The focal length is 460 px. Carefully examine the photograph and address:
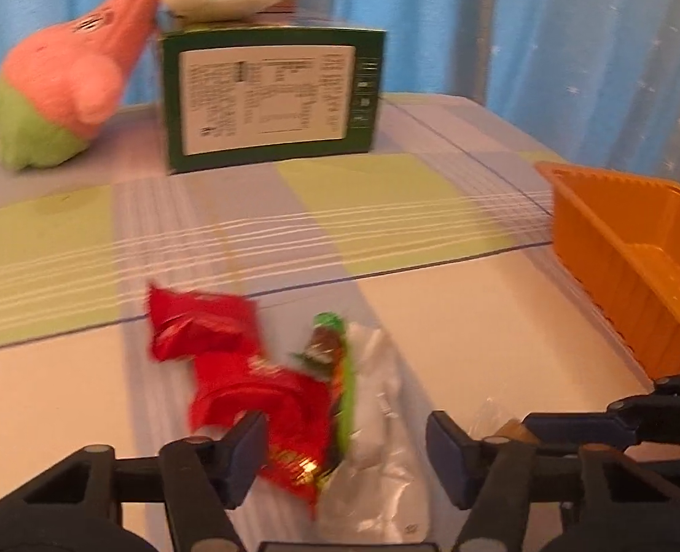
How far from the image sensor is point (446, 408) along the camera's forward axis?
0.729ft

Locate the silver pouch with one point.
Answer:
(380, 448)

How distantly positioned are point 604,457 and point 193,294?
7.75 inches

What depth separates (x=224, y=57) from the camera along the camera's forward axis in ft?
1.112

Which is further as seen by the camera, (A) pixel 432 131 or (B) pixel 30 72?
(A) pixel 432 131

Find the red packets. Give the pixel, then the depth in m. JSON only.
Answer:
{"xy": [239, 374], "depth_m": 0.195}

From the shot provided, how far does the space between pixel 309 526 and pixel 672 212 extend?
441 millimetres

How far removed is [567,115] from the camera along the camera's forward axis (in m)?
0.763

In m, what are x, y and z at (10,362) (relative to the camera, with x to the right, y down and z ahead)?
(-0.186, 0.045, 0.206)

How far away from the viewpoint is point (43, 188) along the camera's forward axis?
0.347 metres

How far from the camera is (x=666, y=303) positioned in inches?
8.26

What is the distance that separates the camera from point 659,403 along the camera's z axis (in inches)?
5.68

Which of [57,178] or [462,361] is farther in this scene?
[57,178]

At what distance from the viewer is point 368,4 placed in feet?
2.211

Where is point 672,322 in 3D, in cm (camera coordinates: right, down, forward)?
(19.1, 2.3, 21.2)

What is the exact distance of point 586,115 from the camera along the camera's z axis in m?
0.744

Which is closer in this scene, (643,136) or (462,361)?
(462,361)

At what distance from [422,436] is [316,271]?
13.0 cm
